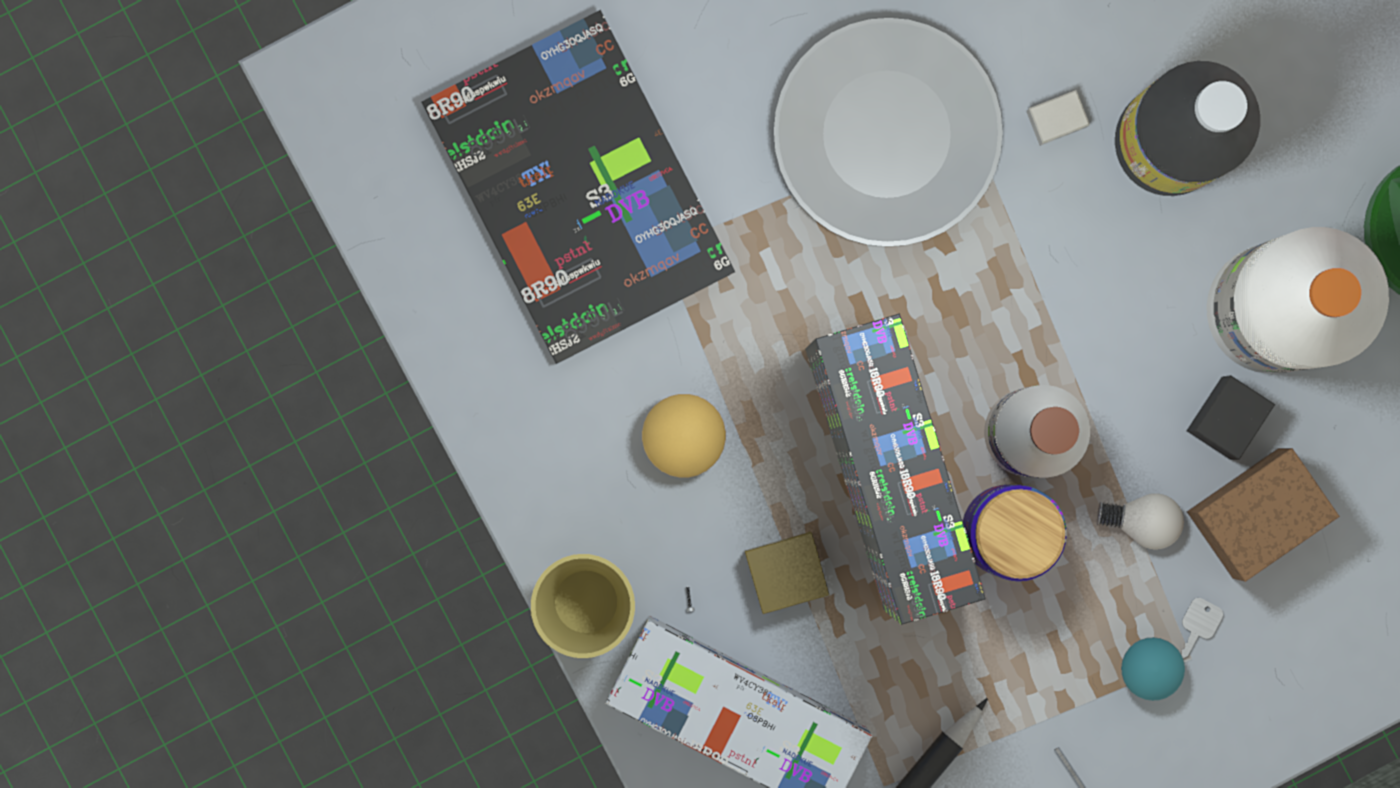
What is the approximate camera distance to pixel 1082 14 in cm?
301.7

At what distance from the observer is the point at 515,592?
3913 millimetres

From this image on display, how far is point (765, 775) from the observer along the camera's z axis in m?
2.916

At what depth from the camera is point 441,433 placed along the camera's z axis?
301.3cm

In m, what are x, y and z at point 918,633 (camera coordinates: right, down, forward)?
(0.148, 0.163, 3.011)

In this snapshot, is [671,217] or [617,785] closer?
[671,217]

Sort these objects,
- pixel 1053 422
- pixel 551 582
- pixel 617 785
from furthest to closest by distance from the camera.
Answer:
1. pixel 617 785
2. pixel 551 582
3. pixel 1053 422

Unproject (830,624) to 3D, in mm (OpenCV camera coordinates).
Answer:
(89, 157, 3011)

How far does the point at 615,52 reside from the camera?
3003mm

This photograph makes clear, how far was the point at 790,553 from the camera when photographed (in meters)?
2.973

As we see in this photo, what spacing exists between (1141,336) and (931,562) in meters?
0.340

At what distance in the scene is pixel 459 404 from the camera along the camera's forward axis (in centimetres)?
301.4

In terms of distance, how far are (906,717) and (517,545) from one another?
0.948ft

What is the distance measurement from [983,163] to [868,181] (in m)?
0.080

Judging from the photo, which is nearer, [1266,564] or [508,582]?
[1266,564]

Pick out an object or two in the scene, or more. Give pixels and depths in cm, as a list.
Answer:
- cup (582, 605): 300.8 cm
- jar (1015, 532): 287.8 cm

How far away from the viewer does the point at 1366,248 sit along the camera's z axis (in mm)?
2779

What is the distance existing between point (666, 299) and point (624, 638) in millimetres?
232
